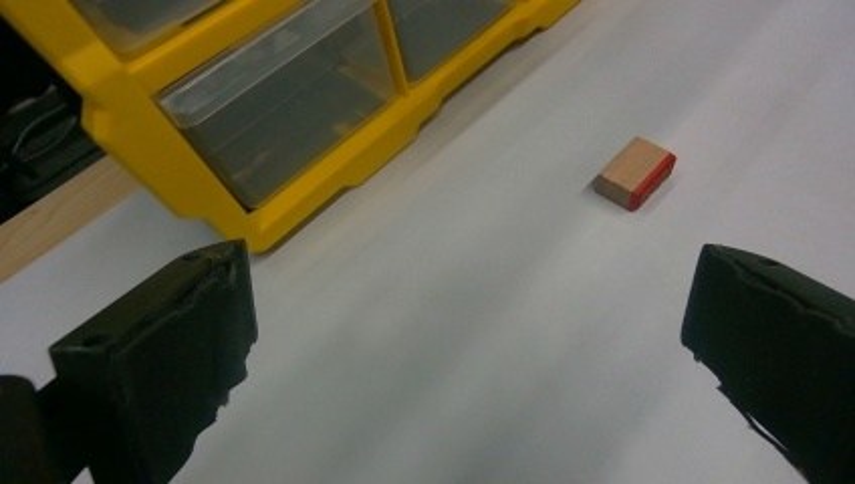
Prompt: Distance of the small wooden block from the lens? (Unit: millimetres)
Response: 226 mm from the camera.

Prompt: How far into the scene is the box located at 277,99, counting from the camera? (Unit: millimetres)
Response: Close to 211 mm.

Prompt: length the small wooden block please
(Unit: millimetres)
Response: It comes to about 38 mm.

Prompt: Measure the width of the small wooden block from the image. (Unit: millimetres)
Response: Somewhere near 26 mm.

